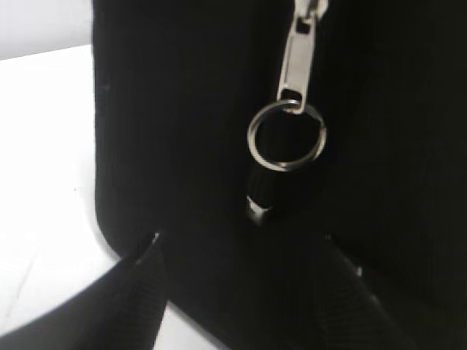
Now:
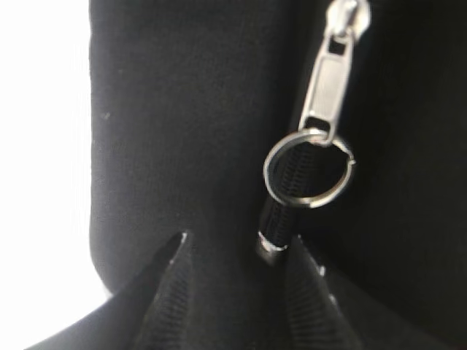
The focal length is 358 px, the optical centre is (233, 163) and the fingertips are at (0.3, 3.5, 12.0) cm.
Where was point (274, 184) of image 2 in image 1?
[259, 150]
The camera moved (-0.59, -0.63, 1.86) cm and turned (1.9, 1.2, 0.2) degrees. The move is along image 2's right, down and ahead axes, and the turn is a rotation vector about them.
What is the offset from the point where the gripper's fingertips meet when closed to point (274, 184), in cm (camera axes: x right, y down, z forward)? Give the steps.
In image 1: (259, 150)
Lens distortion: small
With the camera's turn undone = (259, 150) rotated by (-1.9, -1.2, -0.2) degrees = (251, 162)
Disparity in x = 251 − 274 = -23 px
Pixels from centre = 251 − 233 = 18 px
Depth = (focal length × move right − pixels from centre × move ahead) ÷ disparity = (358 × (-0.59) − 18 × 1.86) ÷ (-23) = (-211.22 − 33.48) ÷ (-23) = -244.7 ÷ (-23) = 10.6 cm
Right of the camera = (x − centre x) × depth ÷ focal length = (274 − 233) × 10.6 ÷ 358 = 1.2 cm
Down from the camera = (y − centre y) × depth ÷ focal length = (184 − 163) × 10.6 ÷ 358 = 0.6 cm
Offset = (right, down, depth) − fingertips = (1.2, 0.6, 10.6) − (0.3, 3.5, 12.0) = (0.9, -2.9, -1.4) cm
Between the fingers? no
